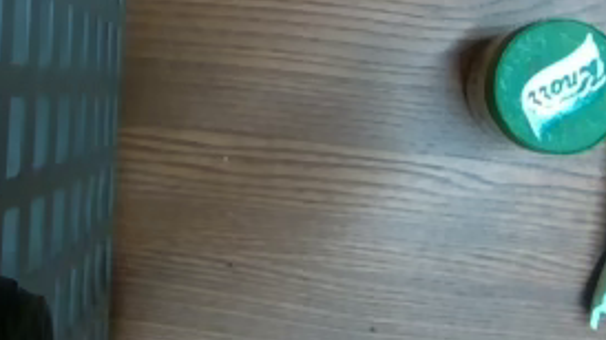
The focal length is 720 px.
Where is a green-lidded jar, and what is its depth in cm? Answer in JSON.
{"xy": [547, 80], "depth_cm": 33.6}
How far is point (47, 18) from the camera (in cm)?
25.6
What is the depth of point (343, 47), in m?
0.423
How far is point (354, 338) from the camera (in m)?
0.417
